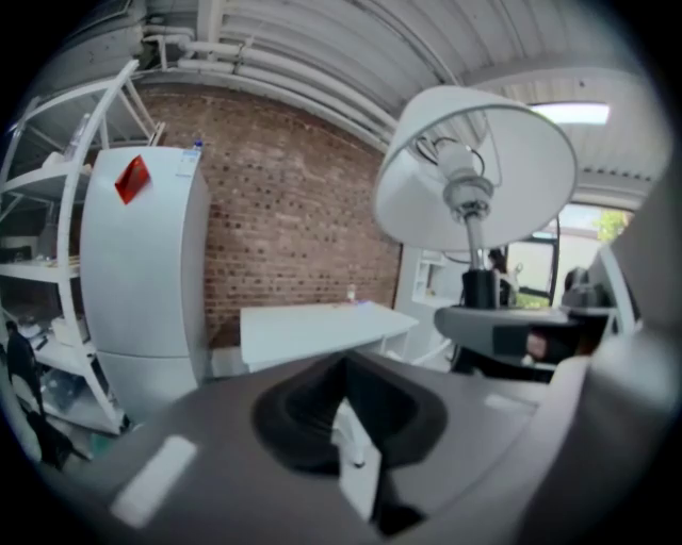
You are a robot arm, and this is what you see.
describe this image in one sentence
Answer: A fisheye view from a gripper shows a lamp with a white shade on the right, a silver fridge and white shelving on the left, and a white table against a brick wall.
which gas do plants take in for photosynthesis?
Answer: Carbon dioxide
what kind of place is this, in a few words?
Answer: Indoor room with a brick wall
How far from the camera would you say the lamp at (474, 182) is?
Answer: 4.9 inches
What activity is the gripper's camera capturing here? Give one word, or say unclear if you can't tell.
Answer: Unclear
